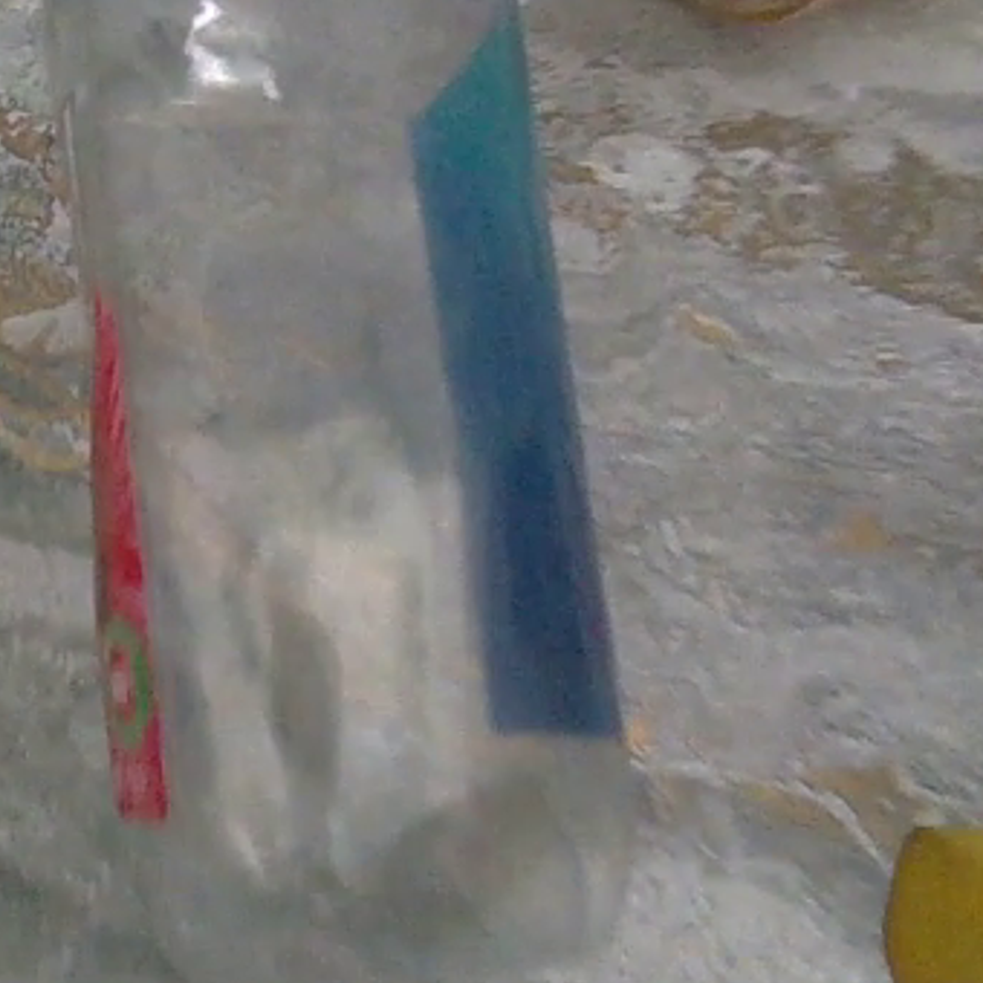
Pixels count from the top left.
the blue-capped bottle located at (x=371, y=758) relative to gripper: Right: 0.3 cm, up: 0.3 cm, forward: 1.5 cm.
